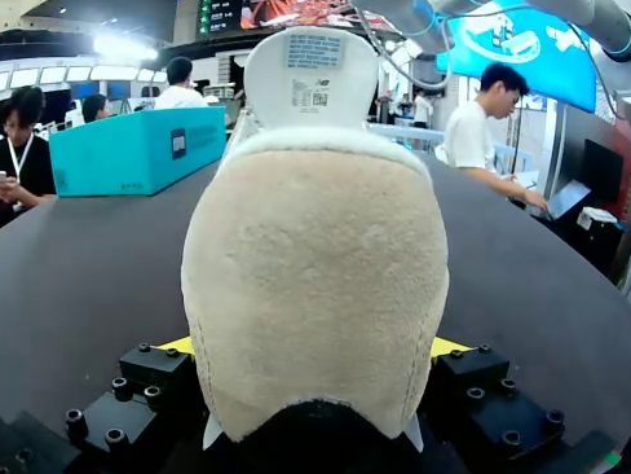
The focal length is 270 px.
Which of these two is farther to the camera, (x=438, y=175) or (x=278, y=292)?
(x=438, y=175)

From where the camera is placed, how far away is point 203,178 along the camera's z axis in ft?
1.592

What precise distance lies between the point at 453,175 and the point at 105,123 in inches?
29.09

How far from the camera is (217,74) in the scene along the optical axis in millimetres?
4997

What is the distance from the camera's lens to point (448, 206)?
386 mm

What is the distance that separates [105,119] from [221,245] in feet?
1.521

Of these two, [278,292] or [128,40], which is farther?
[128,40]

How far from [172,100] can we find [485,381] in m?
1.778

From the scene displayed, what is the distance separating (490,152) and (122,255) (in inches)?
51.78

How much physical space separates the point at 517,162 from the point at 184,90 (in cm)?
267.6

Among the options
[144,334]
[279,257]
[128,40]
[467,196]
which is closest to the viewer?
[279,257]

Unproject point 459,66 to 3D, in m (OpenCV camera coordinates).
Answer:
(0.788, -0.921, 1.127)

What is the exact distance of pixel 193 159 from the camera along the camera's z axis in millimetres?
514

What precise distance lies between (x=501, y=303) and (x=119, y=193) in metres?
0.546

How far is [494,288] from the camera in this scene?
20.0 cm

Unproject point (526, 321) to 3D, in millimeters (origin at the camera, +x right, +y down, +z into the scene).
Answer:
(163, 67, 158)

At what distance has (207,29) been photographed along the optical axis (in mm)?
4321

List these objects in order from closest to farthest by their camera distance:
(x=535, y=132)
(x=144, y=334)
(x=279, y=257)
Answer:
(x=279, y=257)
(x=144, y=334)
(x=535, y=132)

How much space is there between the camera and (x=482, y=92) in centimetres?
96.0

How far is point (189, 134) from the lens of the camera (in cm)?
48.2

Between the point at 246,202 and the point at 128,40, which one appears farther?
the point at 128,40

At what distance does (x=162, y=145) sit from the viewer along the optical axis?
0.393 metres

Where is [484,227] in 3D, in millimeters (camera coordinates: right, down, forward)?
(226, -12, 317)
